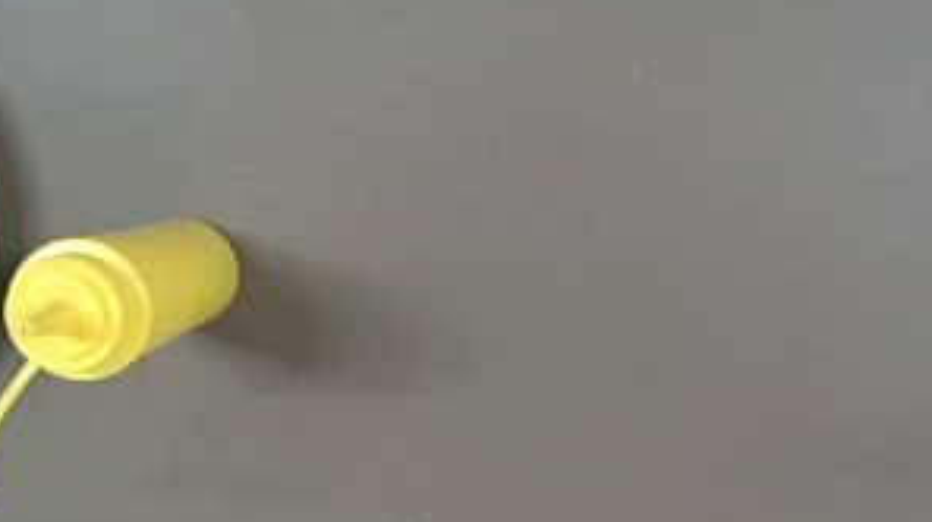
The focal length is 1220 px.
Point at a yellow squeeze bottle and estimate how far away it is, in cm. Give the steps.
Pixel: (96, 300)
Opposite edges: (13, 275), (91, 378)
Apparent span = √((91 − 13)² + (378 − 275)²) = 129 px
Physical span ≈ 4.2 cm
Distance from the camera = focal length × physical span ÷ apparent span = 1220 × 4.2 ÷ 129 = 39.7 cm
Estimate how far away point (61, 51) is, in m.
0.521
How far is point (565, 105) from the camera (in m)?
0.523
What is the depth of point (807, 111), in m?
0.523
